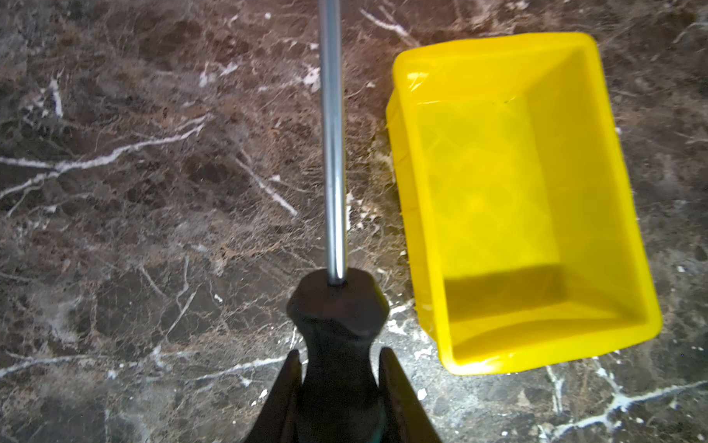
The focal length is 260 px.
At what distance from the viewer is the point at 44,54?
0.843 feet

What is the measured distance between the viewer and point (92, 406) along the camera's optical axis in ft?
0.767

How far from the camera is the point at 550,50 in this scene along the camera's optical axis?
227 millimetres

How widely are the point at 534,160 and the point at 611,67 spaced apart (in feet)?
0.533

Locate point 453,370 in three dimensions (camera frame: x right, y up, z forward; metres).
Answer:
(0.071, -0.100, 0.192)

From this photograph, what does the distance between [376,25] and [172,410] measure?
42.7 cm

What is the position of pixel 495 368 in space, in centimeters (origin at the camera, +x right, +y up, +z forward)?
(10.2, -9.9, 19.3)

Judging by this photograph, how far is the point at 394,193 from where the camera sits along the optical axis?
27.9 centimetres

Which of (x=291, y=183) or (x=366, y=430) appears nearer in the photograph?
(x=366, y=430)

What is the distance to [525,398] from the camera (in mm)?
276

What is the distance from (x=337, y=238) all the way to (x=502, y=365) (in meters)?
0.188

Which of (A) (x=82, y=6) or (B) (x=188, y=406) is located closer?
(B) (x=188, y=406)

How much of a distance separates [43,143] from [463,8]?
1.555 ft

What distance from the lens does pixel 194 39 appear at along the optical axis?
0.897ft

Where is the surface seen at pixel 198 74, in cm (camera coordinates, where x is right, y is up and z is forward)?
(-16.7, 14.8, 27.1)

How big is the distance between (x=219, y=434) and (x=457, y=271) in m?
0.269

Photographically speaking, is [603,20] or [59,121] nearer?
[59,121]

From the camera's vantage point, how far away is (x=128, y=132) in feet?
0.848

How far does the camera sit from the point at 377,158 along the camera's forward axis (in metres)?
0.281

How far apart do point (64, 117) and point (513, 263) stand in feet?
1.581

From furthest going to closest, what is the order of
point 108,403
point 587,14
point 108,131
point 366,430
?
point 587,14
point 108,131
point 108,403
point 366,430

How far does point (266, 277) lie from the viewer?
261 mm

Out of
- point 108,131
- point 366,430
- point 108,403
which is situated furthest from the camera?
point 108,131
